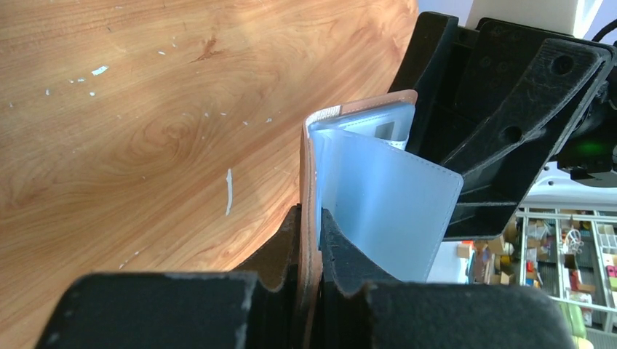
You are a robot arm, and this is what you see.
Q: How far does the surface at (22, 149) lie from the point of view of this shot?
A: 13.7 centimetres
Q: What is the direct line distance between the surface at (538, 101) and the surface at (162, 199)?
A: 20.0 centimetres
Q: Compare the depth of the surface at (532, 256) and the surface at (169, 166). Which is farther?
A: the surface at (532, 256)
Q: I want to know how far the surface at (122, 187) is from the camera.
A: 17.0 centimetres
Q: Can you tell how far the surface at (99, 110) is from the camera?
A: 16.1 centimetres
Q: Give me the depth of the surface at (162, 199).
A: 18.8 centimetres
